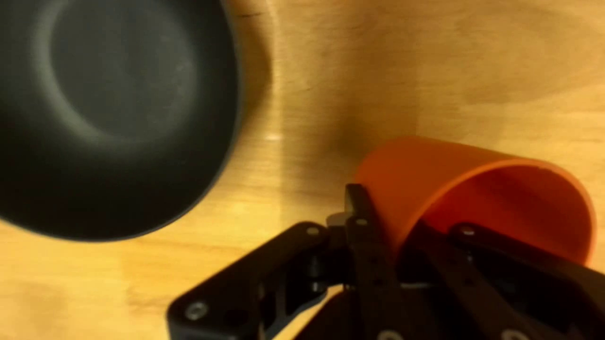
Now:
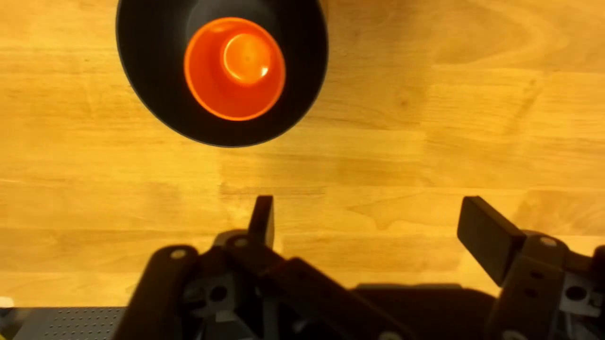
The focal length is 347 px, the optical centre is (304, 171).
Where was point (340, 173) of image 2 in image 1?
hidden
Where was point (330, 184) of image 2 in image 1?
hidden
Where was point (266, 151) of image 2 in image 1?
[196, 241]
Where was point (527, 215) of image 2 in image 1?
out of view
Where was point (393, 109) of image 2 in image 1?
hidden
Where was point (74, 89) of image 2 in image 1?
out of view
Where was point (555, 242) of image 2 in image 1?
on the gripper
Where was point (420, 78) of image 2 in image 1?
[439, 127]
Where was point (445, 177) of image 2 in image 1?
hidden
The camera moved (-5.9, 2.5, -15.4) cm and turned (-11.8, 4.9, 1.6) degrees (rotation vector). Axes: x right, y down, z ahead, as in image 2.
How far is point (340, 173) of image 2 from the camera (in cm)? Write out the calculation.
In image 1: hidden, so can't triangulate
Depth ~ 43.0 cm
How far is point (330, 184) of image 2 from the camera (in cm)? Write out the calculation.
In image 1: hidden, so can't triangulate
Depth ~ 43.7 cm
